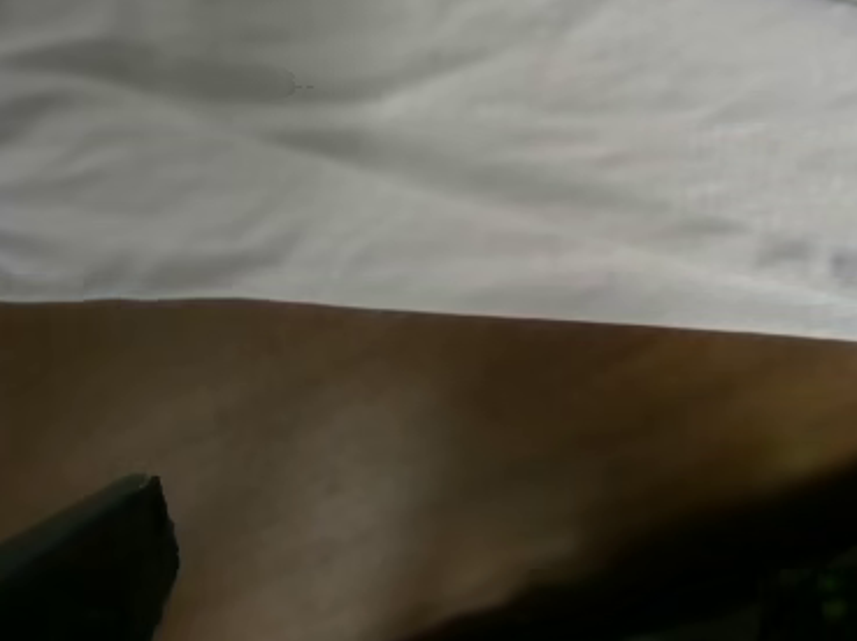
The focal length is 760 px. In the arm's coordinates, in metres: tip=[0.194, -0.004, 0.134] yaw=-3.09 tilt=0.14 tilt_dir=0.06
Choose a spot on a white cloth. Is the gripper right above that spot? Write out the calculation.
White cloth: pixel (182, 77)
Where the gripper would land: (591, 157)
Offset right in the picture ≈ -0.127 m
Offset up in the picture ≈ 0.020 m
Picture right, in the arm's axes = (cos(yaw), sin(yaw)) = (cos(-3.09), sin(-3.09)) = (-0.999, -0.052)
Picture up, in the arm's axes = (-sin(yaw), cos(yaw)) = (0.052, -0.999)
Move = offset right × picture right + offset up × picture up = -0.127 × (-0.999, -0.052) + 0.020 × (0.052, -0.999) = (0.128, -0.013) m
Goal = tip + move = (0.194, -0.004) + (0.128, -0.013) = (0.322, -0.017) m
Length of the move = √(0.128² + (-0.013)²) = 0.129 m
Lined up (within 0.02 m)? 0.129 ≥ 0.02, so no
